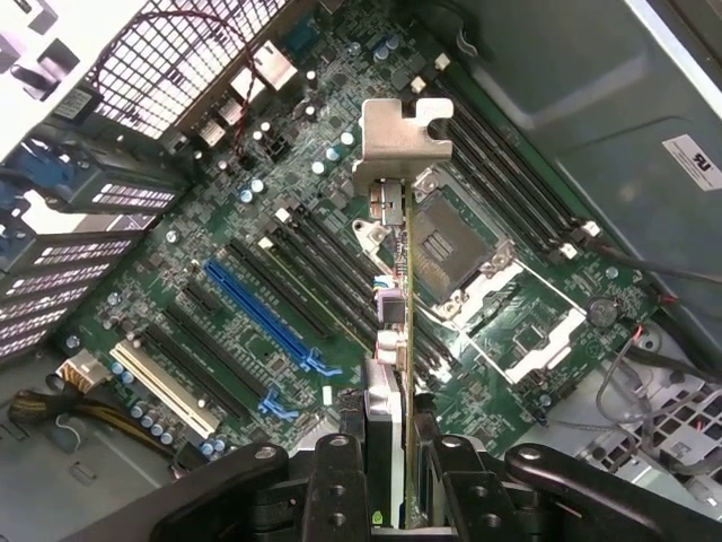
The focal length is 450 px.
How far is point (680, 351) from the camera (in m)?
0.334
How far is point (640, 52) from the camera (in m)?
0.169
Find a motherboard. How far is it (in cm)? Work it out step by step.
Position in the image: (234, 326)
Opposite edges: (197, 445), (513, 129)
Apparent span = sqrt((513 - 197)^2 + (445 - 129)^2) = 447 px
Actual span: about 30.5 cm
Distance from the camera = focal length * actual span / apparent span = 450 * 30.5 / 447 = 30.7 cm
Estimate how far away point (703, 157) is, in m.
0.185
